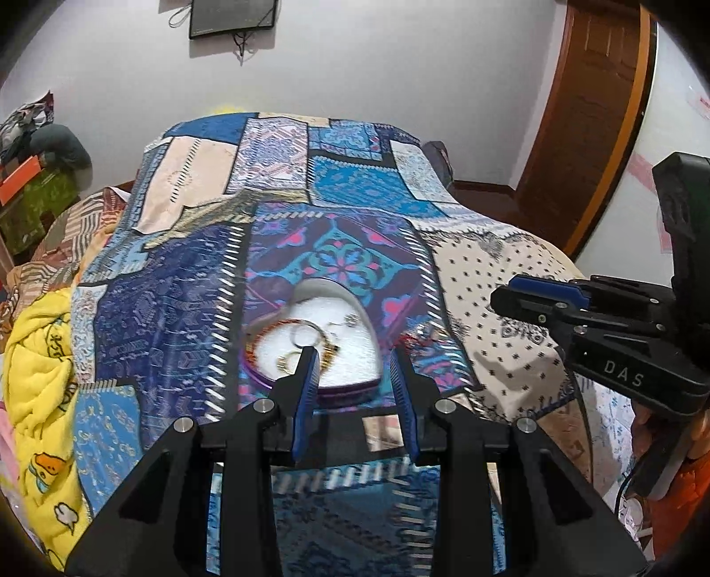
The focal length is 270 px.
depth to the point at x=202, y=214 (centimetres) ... 39.5
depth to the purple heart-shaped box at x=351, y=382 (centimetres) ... 16.8
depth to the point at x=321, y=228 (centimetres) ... 30.0
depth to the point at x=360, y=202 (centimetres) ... 47.8
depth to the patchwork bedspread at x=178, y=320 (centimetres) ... 20.3
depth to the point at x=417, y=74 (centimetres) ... 115.6
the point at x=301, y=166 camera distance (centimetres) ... 55.9
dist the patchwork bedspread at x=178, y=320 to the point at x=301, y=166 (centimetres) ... 46.4
